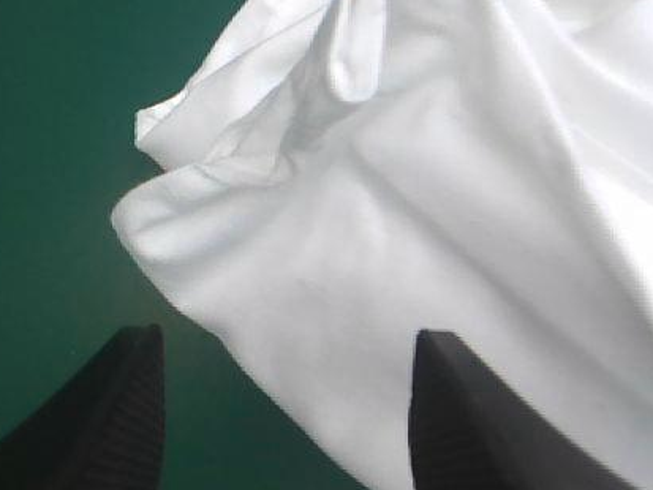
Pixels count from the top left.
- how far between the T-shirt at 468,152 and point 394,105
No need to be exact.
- Approx. 26 mm.
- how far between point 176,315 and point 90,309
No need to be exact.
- Approx. 33 mm.
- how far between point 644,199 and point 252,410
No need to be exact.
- Approx. 128 mm.
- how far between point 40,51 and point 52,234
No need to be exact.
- Approx. 74 mm.
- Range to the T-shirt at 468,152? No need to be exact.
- Approx. 224 mm.
